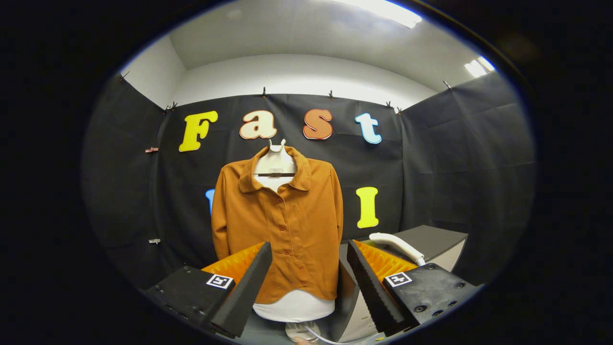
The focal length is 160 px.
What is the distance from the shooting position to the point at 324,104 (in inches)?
40.79

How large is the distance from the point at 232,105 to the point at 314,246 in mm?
1116

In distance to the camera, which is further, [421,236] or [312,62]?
[312,62]

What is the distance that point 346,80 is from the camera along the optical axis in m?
1.213

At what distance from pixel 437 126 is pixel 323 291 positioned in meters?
1.403

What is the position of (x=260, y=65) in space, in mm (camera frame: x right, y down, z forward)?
(-493, -1283, 1090)

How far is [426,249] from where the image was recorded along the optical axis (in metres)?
0.381

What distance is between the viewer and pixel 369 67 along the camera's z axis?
134.5 cm

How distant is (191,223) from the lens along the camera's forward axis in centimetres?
78.8

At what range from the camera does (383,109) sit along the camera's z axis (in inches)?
44.95

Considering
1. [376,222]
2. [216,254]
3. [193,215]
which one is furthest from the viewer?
[376,222]

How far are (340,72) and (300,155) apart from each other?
1387 millimetres

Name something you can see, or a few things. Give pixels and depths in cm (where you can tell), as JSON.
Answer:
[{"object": "garment steamer", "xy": [397, 245], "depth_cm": 43.5}, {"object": "white cord", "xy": [326, 339]}, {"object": "brown shirt", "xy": [279, 225], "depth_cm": 46.3}, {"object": "grey box", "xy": [438, 242]}, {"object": "white dress form", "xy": [293, 306]}]

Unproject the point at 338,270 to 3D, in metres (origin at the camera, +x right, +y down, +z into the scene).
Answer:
(0.094, 0.359, 0.445)

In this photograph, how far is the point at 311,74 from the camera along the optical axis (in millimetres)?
1159

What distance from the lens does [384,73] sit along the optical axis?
1370mm

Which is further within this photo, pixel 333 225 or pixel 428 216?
pixel 428 216

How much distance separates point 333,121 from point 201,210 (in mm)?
1125
